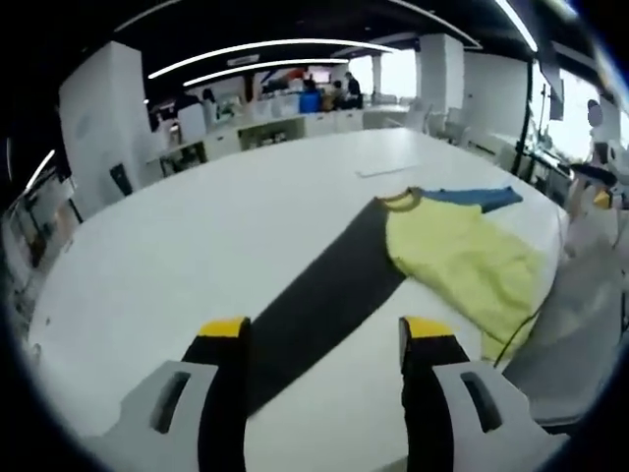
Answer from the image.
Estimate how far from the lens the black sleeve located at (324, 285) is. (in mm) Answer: approximately 300 mm
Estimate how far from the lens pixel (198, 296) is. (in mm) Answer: approximately 289 mm
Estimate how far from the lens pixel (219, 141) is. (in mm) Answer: approximately 1932 mm
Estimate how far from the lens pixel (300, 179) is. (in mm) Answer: approximately 613 mm
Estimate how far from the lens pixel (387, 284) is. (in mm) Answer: approximately 290 mm
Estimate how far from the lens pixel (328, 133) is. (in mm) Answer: approximately 2353 mm
